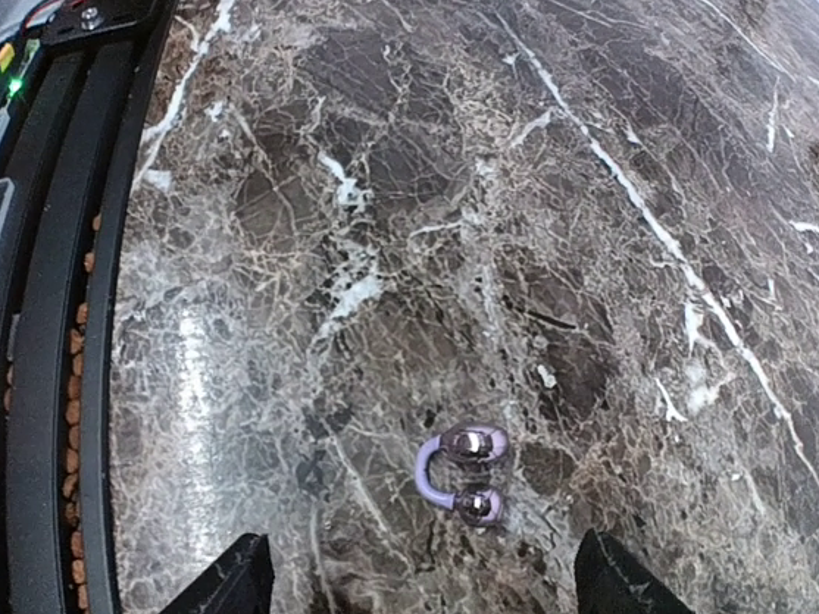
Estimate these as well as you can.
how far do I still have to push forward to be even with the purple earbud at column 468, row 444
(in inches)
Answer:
about 1.9 inches
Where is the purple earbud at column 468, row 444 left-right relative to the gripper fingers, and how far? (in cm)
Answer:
1.2 centimeters right
